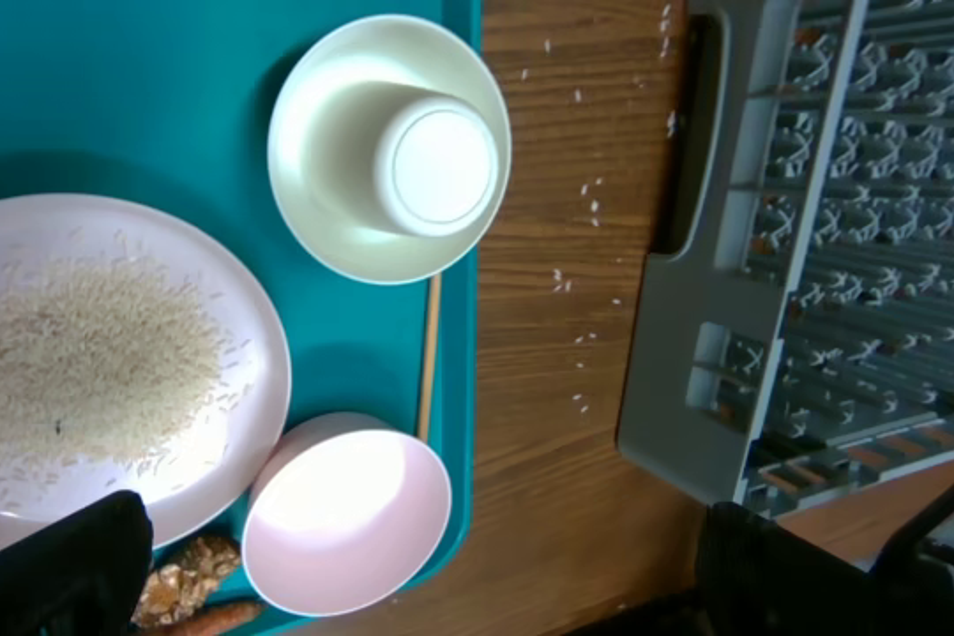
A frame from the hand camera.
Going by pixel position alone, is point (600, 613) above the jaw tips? No
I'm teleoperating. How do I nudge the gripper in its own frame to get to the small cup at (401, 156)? Left: 0.008 metres; up: 0.031 metres; forward: 0.155 metres
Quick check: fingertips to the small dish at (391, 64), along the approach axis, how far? 0.215 metres
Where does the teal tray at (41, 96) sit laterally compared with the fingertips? Left: 0.162 metres
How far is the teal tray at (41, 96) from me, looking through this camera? 0.241 metres
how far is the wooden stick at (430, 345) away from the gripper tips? 0.257 metres
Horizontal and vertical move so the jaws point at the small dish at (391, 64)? Left: 0.015 metres; up: 0.062 metres
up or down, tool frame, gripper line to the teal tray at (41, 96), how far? Up: 0.051 metres
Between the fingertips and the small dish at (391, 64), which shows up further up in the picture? The small dish at (391, 64)
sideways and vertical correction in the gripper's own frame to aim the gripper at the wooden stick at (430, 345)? Right: 0.003 metres; down: 0.097 metres
